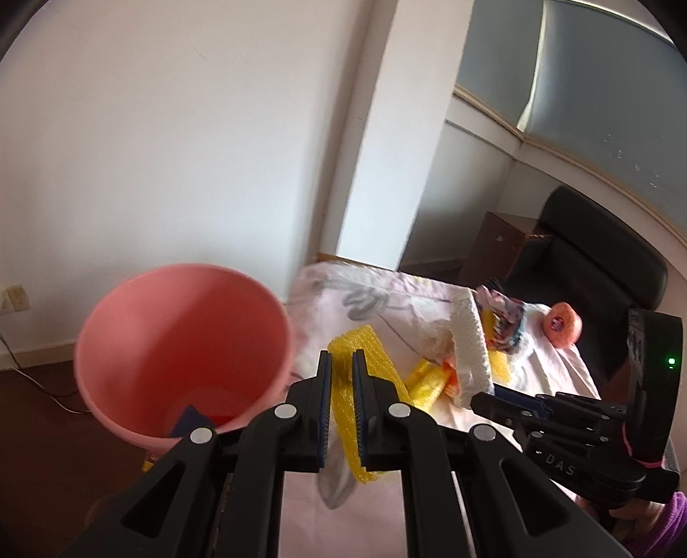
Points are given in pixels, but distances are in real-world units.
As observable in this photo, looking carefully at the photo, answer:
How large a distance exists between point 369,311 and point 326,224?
0.516m

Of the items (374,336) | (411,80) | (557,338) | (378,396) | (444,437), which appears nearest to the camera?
(444,437)

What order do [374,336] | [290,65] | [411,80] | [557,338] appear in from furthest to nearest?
[411,80] → [290,65] → [557,338] → [374,336]

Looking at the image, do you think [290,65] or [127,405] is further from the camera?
[290,65]

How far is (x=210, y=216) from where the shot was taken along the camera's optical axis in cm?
64.4

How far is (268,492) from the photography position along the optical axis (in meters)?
0.045

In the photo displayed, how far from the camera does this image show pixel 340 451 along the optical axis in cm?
19.3

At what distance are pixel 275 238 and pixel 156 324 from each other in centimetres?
53.8

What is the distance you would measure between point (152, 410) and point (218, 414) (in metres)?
0.098

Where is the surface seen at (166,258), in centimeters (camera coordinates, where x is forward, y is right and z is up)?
(63.4, -48.0, 5.9)

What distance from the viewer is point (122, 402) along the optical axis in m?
0.205

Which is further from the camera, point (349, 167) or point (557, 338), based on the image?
point (349, 167)

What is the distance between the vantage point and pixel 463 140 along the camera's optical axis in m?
1.089

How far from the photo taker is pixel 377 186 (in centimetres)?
72.5

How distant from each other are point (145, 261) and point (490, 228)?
1.092 m

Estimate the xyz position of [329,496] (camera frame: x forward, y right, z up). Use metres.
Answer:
(0.156, -0.011, -0.160)

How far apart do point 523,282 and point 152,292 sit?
1161mm

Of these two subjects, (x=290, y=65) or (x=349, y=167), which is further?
(x=349, y=167)

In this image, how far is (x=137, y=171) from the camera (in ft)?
1.525

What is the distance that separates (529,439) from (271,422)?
0.138 metres

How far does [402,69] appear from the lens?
1.751ft

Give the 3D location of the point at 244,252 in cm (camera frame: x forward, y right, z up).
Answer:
(76.3, -28.7, 7.9)

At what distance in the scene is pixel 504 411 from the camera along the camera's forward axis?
0.481 feet
